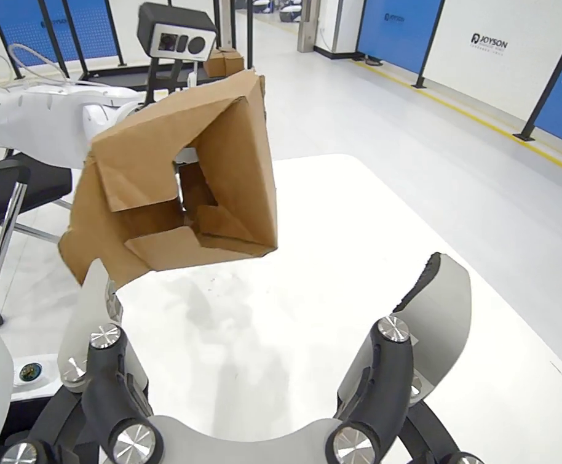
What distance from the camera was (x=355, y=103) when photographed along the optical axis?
302.8 cm

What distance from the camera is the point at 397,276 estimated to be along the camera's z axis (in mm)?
499

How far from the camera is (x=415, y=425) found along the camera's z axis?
79 mm

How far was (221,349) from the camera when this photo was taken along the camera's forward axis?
0.386m

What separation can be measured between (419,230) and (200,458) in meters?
0.604

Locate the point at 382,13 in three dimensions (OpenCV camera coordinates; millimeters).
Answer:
(1202, -2606, 3665)

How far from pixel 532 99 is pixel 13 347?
12.240ft

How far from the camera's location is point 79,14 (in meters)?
2.732

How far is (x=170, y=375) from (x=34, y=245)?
5.025 feet

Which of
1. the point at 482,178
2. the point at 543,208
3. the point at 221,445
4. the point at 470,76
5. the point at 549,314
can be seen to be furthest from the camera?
the point at 470,76

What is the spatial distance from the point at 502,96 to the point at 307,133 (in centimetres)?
182.4

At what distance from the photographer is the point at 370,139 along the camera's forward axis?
2.413 metres

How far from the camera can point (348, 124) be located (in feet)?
8.602

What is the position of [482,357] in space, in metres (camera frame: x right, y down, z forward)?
(0.269, 0.170, 0.395)

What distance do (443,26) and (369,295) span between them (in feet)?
11.962

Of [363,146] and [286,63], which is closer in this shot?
[363,146]

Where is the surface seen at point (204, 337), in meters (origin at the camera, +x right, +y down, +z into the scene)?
(-0.111, 0.150, 0.397)

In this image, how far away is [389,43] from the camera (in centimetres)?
368.1

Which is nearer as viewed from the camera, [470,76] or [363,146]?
[363,146]

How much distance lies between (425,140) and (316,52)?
9.552ft

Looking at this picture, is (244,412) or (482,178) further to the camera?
(482,178)

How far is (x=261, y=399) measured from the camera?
34.1 centimetres

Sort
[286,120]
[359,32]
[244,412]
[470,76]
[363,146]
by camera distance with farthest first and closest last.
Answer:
[359,32]
[470,76]
[286,120]
[363,146]
[244,412]
